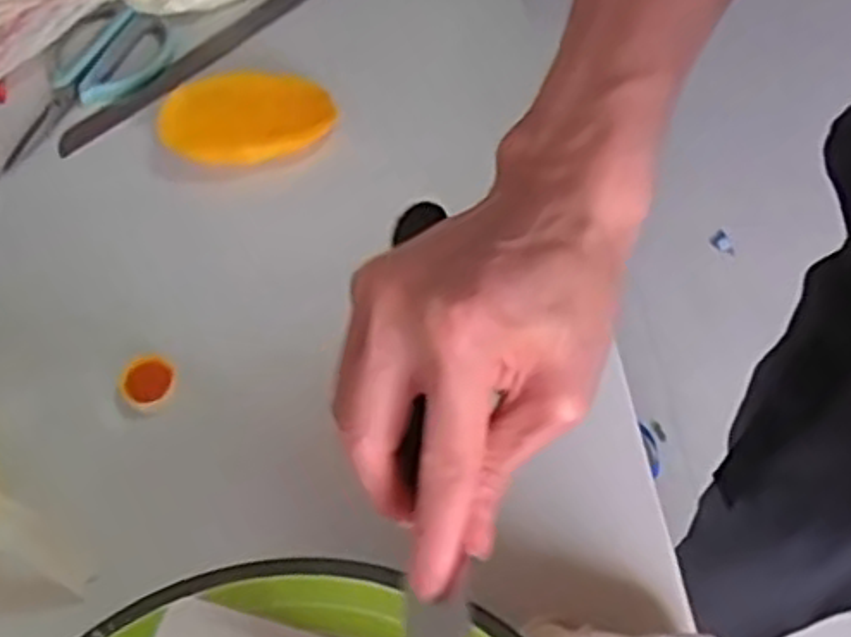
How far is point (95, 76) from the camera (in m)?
0.758
